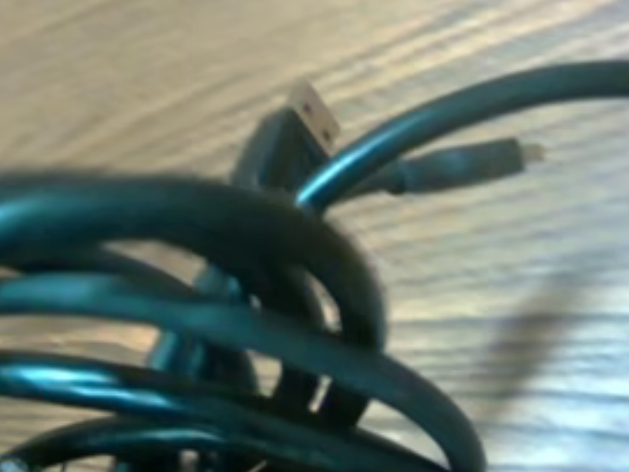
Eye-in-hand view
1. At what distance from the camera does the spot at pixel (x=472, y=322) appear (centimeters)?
22.9cm
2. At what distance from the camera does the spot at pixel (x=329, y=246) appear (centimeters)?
8.2cm
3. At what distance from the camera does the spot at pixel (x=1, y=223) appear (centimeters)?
6.2cm
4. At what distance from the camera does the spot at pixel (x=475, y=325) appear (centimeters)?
22.8cm
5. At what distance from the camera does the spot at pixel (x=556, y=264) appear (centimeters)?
22.8cm
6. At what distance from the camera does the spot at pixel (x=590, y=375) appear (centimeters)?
20.8cm
